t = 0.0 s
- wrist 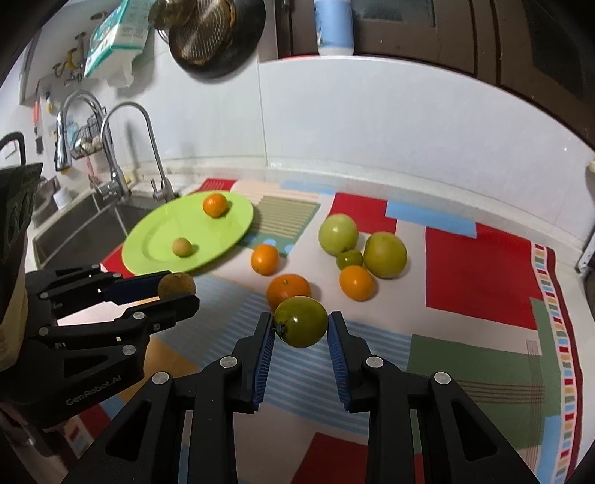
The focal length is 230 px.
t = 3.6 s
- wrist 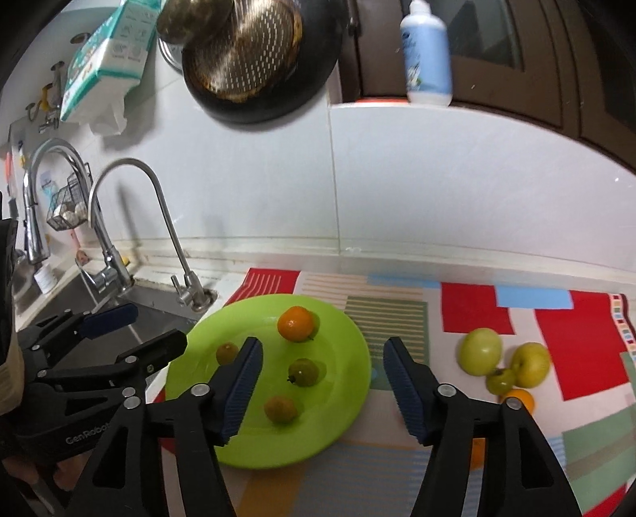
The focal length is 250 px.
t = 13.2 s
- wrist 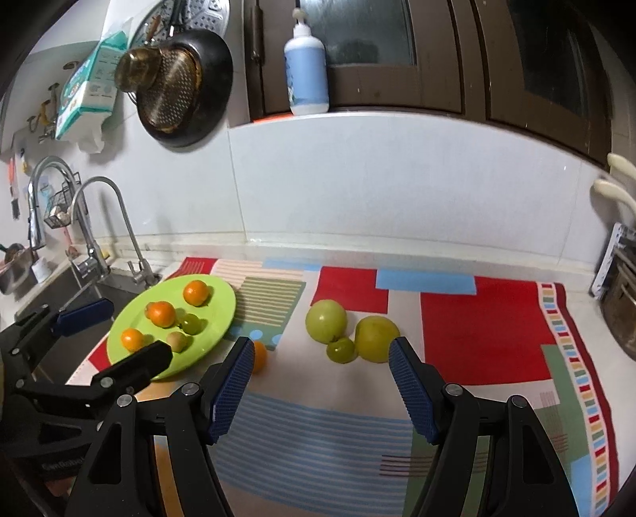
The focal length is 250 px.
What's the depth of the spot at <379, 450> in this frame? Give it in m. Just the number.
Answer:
0.165
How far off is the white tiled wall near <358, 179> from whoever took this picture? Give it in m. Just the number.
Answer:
0.327
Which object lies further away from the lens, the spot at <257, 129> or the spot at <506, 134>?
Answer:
spot at <257, 129>
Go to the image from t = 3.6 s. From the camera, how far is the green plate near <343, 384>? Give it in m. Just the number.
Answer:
0.207
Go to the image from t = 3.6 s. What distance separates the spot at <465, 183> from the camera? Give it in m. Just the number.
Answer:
0.264
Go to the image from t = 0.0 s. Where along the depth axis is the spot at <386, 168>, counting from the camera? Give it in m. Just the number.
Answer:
0.346
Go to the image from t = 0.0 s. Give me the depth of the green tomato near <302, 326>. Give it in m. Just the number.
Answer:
0.105
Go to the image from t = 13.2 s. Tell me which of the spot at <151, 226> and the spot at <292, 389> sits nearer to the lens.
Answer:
spot at <292, 389>
